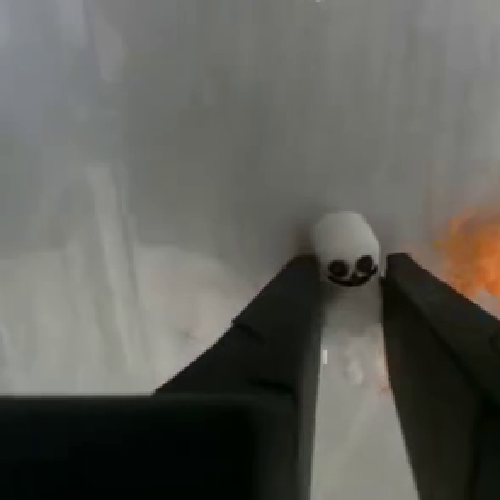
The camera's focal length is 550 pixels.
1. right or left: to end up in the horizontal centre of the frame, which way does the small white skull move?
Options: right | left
left
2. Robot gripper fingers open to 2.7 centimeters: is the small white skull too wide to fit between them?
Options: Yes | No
No
